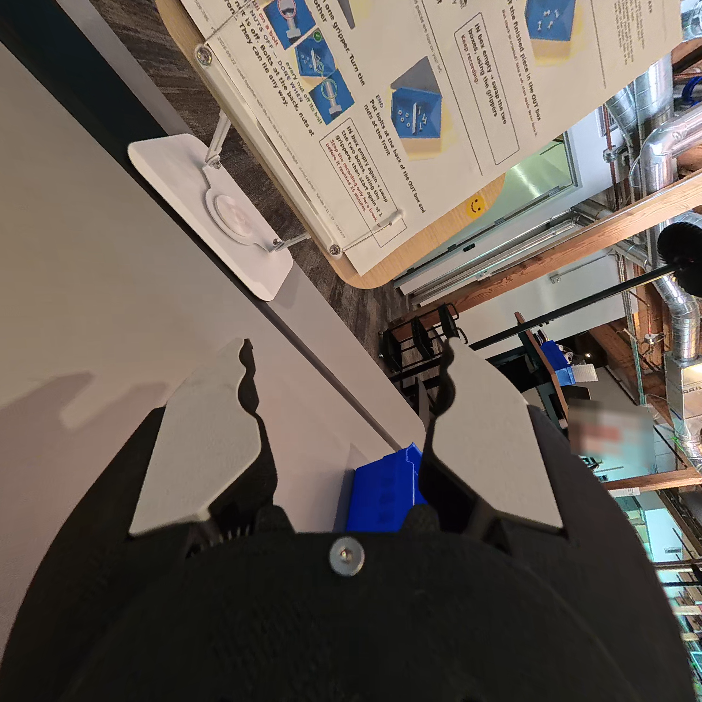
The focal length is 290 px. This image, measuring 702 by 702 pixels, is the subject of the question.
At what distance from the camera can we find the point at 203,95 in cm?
192.4

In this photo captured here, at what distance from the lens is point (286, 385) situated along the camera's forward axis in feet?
1.283

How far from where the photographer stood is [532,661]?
0.040 metres

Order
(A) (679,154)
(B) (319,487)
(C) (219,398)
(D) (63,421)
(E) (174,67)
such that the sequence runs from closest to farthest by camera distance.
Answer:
(C) (219,398), (D) (63,421), (B) (319,487), (E) (174,67), (A) (679,154)

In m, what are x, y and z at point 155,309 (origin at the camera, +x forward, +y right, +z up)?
(0.276, -0.183, 0.039)

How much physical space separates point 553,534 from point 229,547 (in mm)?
61

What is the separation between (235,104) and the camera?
26.3cm

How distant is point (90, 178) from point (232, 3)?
0.635 ft

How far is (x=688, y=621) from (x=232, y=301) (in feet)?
24.316

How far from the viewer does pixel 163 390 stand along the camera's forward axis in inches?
9.98

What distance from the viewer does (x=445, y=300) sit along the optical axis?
3.017 metres

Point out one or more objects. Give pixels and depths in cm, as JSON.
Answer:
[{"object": "grey table", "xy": [95, 304], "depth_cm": 23.4}, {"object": "blue bin", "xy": [383, 490], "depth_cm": 38.4}]

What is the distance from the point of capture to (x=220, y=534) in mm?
64

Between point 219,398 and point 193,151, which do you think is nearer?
point 219,398

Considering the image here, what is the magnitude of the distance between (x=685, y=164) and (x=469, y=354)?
408.3cm

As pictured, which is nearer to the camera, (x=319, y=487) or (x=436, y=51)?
(x=436, y=51)

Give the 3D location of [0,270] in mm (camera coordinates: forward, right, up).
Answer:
(194, -231, 53)

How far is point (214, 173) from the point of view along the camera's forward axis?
42.2 centimetres
